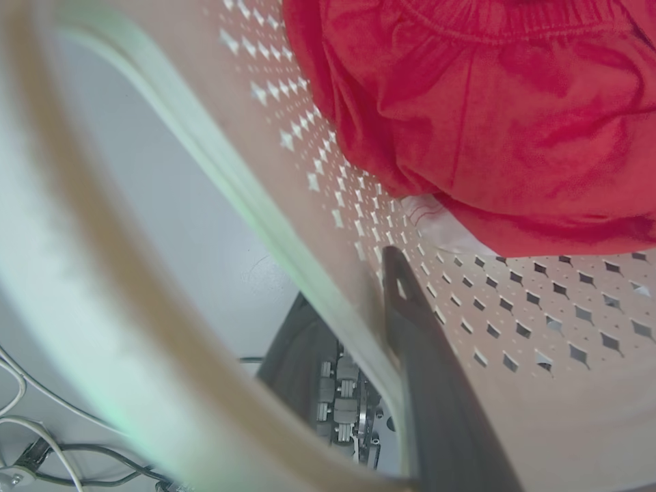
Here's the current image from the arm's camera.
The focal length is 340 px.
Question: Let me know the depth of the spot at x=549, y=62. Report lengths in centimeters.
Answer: 11.9 centimeters

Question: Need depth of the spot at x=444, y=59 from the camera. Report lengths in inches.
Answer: 5.1 inches

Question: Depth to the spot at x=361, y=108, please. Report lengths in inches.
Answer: 5.9 inches

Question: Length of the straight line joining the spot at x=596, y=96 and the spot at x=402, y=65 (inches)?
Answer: 3.1 inches

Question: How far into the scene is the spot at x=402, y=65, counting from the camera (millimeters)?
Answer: 137 millimeters

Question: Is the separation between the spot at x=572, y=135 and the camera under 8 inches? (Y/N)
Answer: Y

